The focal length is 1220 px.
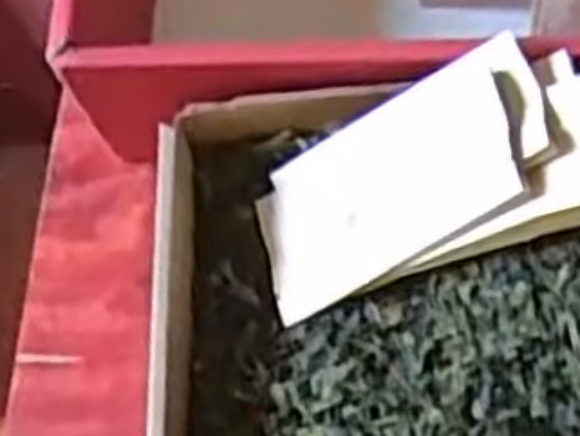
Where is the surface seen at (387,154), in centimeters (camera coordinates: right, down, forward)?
(3.5, -2.3, 43.3)

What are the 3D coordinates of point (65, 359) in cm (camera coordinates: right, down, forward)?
(-9.0, 5.7, 51.1)

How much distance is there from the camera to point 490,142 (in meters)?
0.401

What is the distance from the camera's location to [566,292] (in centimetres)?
40.0

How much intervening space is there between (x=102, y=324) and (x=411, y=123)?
16.6 centimetres

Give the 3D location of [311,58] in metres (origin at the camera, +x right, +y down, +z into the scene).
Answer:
(0.008, -0.059, 0.455)

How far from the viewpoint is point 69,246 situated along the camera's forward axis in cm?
52.4

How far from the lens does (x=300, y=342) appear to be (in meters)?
0.442

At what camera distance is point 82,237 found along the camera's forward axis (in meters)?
0.525

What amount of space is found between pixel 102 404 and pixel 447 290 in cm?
16.1

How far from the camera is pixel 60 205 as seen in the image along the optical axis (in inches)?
20.89

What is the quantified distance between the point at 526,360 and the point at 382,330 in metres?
0.057

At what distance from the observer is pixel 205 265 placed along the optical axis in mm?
463

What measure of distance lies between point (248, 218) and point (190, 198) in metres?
0.023

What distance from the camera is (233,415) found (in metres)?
0.437

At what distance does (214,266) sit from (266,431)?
0.067 metres

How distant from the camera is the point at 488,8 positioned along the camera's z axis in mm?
530

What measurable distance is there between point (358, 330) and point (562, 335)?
7.6 centimetres
